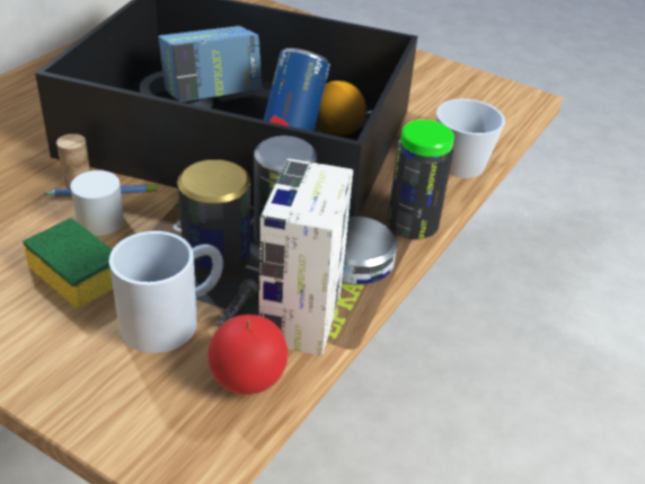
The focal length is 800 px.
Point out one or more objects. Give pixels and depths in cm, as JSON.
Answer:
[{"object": "sponge", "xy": [71, 261], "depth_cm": 82.6}, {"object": "box", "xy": [303, 252], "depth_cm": 71.3}, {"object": "cup", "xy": [466, 143], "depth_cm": 100.2}]

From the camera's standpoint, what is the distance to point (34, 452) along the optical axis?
1473 millimetres

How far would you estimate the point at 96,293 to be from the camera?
833 mm

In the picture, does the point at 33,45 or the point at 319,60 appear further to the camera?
the point at 33,45

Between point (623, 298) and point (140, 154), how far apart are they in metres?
1.325

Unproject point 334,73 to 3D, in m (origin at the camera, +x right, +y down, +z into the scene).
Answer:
(0.017, -0.246, 1.164)

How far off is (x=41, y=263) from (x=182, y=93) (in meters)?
0.332

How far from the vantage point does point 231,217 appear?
2.690 ft

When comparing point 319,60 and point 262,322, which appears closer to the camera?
point 262,322

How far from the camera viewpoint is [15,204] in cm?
95.0

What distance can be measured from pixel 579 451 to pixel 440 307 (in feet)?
1.464

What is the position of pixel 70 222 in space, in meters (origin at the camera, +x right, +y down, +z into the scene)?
(-0.272, -0.021, 0.873)

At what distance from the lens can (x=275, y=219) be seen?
0.697 m

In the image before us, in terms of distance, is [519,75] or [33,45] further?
[519,75]

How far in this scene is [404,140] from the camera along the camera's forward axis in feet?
2.859

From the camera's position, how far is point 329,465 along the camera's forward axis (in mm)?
1485

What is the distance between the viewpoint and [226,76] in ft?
3.545

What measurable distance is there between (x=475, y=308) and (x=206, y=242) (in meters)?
1.110
